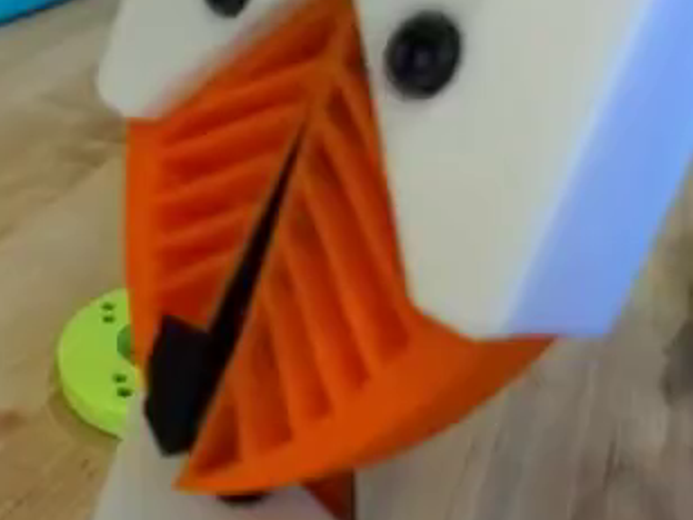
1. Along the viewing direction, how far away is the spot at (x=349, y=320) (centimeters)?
Close to 12.6cm.
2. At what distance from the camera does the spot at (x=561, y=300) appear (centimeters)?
10.7cm.
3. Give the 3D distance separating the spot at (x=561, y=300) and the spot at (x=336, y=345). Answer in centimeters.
Straight line: 3.6cm.
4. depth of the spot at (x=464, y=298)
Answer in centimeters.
Estimated at 10.6cm.
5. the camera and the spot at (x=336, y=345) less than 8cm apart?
No
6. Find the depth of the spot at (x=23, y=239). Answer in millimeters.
I'd estimate 451mm.
